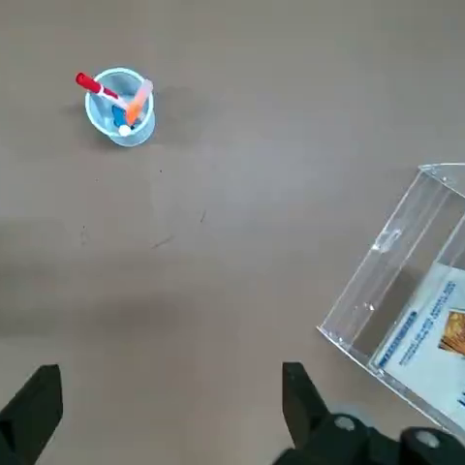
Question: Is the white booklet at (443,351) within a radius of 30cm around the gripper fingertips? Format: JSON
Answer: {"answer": false}

